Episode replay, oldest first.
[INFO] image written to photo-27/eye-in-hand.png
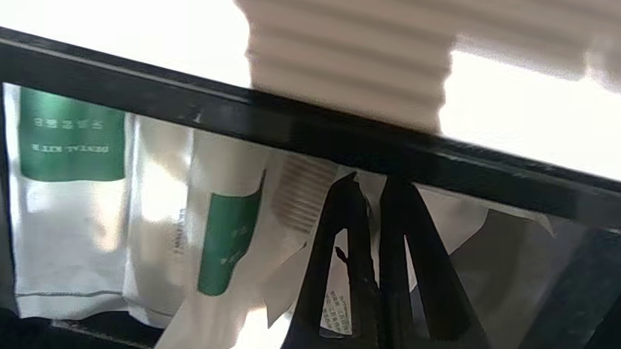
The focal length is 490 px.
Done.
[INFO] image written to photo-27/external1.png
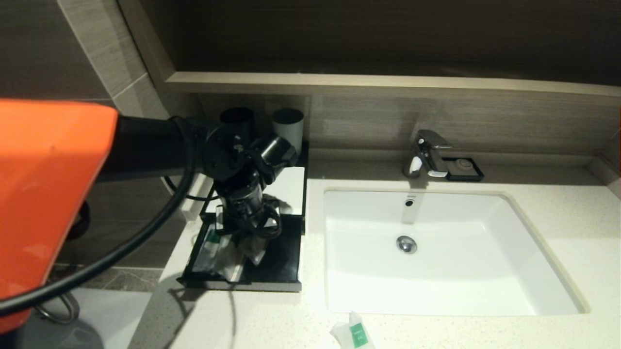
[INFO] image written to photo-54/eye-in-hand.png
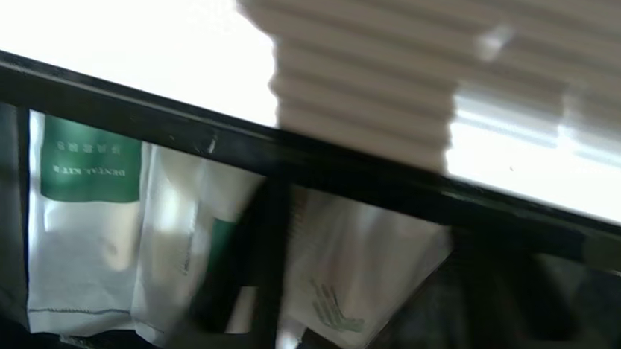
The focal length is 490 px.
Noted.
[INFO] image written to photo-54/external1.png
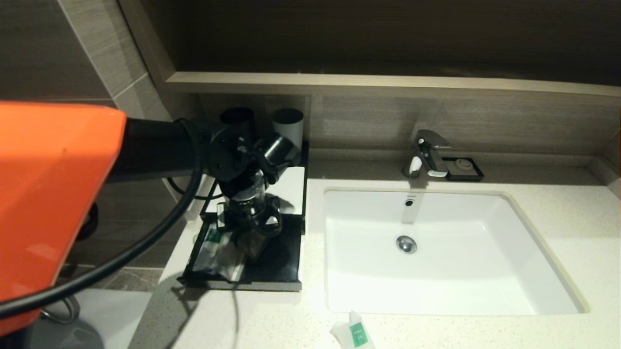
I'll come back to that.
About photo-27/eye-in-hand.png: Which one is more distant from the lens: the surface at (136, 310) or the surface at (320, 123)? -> I think the surface at (136, 310).
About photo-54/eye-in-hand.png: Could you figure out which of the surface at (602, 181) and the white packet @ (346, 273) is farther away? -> I'd go with the white packet @ (346, 273).
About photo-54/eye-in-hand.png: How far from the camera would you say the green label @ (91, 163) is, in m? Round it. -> 0.14 meters from the camera.
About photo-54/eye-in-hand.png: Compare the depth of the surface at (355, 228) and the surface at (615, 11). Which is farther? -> Looks like the surface at (355, 228).
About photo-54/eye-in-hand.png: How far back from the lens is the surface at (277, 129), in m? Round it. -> Roughly 0.09 meters from the viewpoint.
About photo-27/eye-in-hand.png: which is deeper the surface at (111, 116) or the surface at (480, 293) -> The farther one is the surface at (480, 293).
